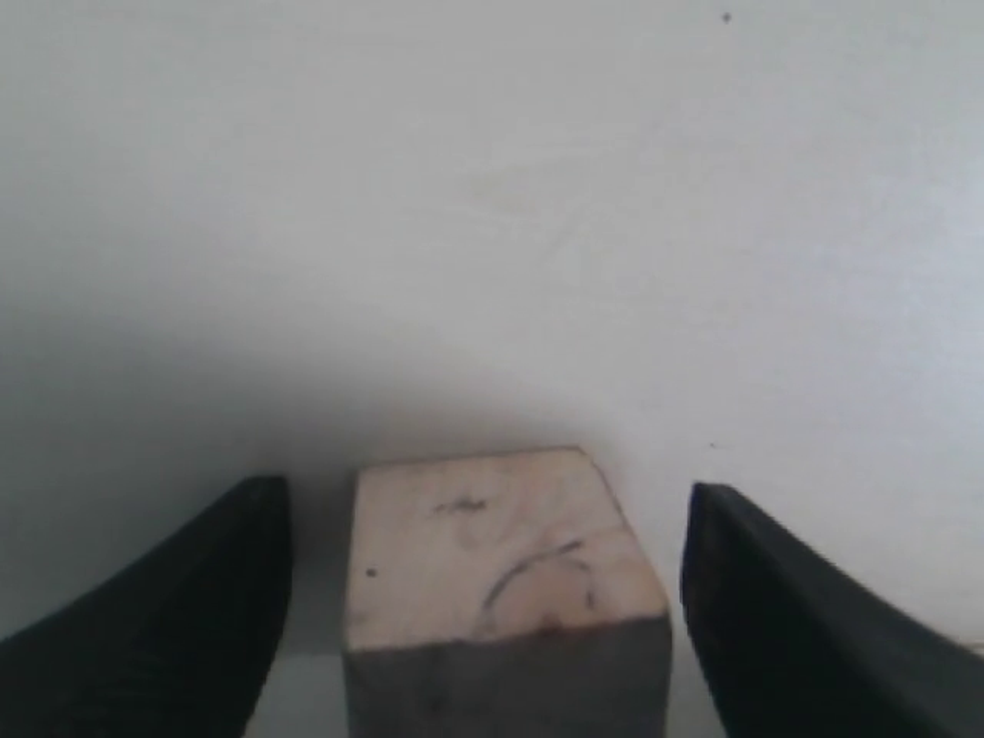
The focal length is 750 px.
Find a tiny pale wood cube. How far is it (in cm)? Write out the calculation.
Position in the image: (508, 614)
Edge pixels: (348, 593), (664, 593)
Apparent span = 664 - 348 = 316 px
Actual span ≈ 3.9 cm
Distance from the camera = focal length · actual span / apparent span = 750 · 3.9 / 316 = 9.3 cm
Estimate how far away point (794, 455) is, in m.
0.134
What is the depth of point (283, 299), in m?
0.111
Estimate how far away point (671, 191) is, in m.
0.114
